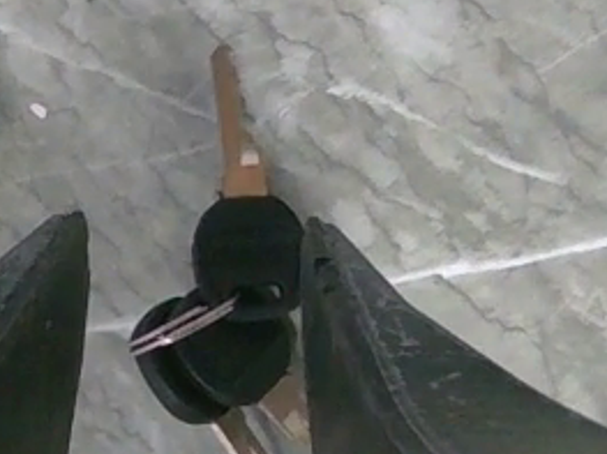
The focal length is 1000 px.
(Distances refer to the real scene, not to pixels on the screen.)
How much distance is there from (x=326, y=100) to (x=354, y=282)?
86 millimetres

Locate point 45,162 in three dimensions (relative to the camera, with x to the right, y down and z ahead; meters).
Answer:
(-0.057, -0.014, 0.215)

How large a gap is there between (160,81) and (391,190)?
53mm

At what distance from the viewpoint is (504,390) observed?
8.8cm

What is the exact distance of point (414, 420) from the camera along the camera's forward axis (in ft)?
0.26

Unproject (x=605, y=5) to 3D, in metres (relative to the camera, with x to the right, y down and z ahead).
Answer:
(0.054, -0.040, 0.178)

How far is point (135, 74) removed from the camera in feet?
0.68

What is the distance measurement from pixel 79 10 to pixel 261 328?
0.08m

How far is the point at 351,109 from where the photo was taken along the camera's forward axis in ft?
0.63

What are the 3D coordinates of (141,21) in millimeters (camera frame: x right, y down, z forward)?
(-34, -43, 205)

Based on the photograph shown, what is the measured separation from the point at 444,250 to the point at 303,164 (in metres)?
0.03

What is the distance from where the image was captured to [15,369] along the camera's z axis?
0.330 feet

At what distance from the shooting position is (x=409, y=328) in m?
0.10

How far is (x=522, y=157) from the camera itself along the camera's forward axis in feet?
0.61

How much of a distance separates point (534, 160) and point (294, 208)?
0.154ft

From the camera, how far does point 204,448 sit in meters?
0.21

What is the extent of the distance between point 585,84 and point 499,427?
0.384 feet

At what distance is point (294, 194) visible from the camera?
19.9 cm
